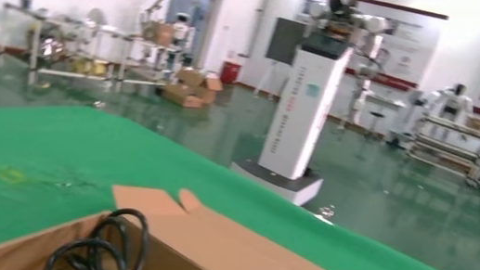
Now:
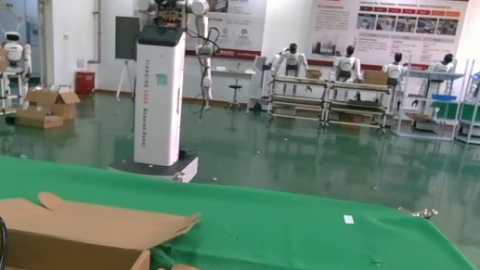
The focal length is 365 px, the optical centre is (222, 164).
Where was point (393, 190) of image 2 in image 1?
out of view
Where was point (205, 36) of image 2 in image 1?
[372, 56]
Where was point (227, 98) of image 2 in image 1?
[364, 124]
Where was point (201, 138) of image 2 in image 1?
[325, 157]
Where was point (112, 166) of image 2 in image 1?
[237, 163]
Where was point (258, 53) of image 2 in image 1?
[414, 85]
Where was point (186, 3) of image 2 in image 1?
[362, 17]
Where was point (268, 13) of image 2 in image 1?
[441, 45]
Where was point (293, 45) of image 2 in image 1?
[460, 87]
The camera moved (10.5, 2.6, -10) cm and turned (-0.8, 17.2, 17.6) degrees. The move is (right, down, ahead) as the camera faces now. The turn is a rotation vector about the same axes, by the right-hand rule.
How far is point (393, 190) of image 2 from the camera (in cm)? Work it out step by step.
In image 1: out of view, so can't triangulate
Depth ≈ 331.9 cm
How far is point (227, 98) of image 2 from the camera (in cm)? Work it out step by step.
In image 1: (364, 124)
Lens distortion: small
Without the rotation = (364, 124) rotated by (0.8, -17.2, -17.6) degrees = (232, 99)
Disparity in x = 232 − 227 = 5 px, too small to triangulate
Depth ≈ 685.9 cm
